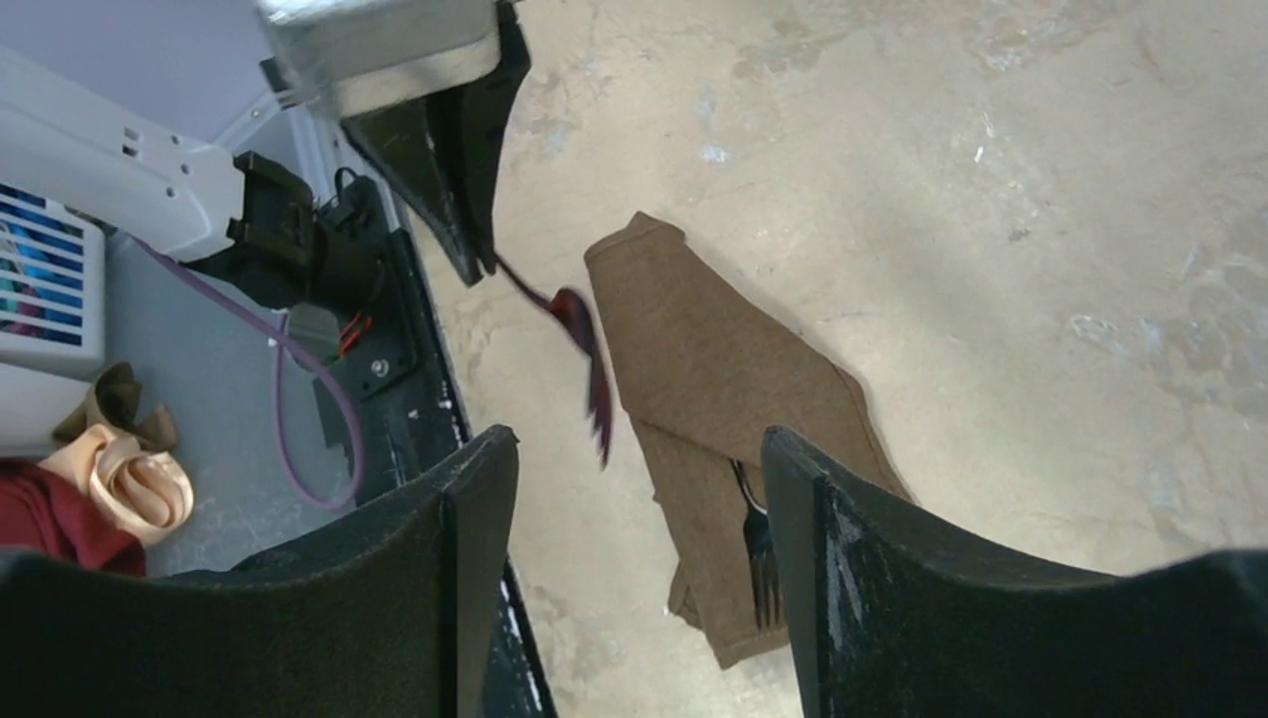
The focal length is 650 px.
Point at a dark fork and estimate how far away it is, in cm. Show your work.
Position in the image: (763, 605)
Opposite edges: (748, 481), (771, 626)
Size in pixels = √((771 − 748)² + (626 − 481)²) = 147 px
Real size ≈ 7.5 cm
Distance = focal length × real size ÷ size in pixels = 650 × 7.5 ÷ 147 = 33.2 cm
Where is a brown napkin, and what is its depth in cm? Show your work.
Position in the image: (719, 374)
Opposite edges: (644, 458), (842, 370)
Size in pixels = √((842 − 644)² + (458 − 370)²) = 217 px
Real size ≈ 12.6 cm
Distance = focal length × real size ÷ size in pixels = 650 × 12.6 ÷ 217 = 37.7 cm
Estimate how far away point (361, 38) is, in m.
0.117
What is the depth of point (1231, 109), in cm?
31.3
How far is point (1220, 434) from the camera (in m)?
0.292
